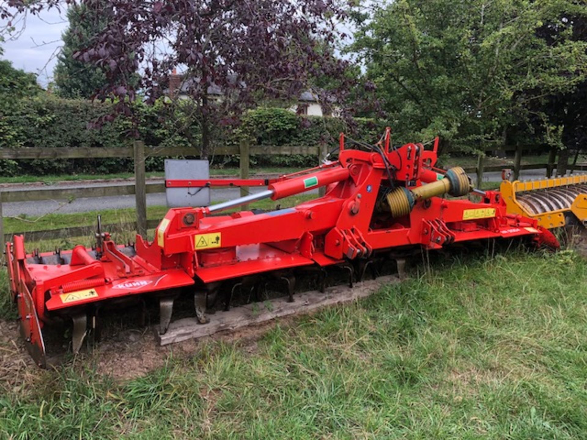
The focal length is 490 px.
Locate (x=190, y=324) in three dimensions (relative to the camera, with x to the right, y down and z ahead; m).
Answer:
(-0.77, 0.78, 3.66)

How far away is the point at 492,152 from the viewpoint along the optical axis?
13.6m

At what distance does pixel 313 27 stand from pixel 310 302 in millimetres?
2889

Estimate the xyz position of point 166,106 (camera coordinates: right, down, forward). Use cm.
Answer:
(-139, -124, 534)

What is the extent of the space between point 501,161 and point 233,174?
8012 millimetres

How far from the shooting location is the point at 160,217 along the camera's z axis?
7941 millimetres

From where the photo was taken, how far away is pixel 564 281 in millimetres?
4980

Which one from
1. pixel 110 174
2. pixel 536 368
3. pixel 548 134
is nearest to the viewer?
pixel 536 368

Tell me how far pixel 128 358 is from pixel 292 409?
48.8 inches

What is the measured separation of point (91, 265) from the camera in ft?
10.5

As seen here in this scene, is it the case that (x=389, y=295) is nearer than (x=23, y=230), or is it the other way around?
(x=389, y=295)

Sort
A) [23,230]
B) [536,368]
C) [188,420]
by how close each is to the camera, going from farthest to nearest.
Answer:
[23,230], [536,368], [188,420]

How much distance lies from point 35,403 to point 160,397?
0.68 metres

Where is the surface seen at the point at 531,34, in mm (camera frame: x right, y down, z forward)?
(3648, -2843, 7480)

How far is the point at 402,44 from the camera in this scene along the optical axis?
706cm

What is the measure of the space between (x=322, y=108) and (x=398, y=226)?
184cm

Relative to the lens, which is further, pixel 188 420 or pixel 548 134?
pixel 548 134

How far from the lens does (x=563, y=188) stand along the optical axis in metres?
6.77

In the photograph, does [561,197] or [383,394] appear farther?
[561,197]

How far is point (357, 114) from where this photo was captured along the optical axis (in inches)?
292

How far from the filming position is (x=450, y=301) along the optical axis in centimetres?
433

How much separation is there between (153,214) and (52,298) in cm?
577

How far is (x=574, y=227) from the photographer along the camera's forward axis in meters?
5.99
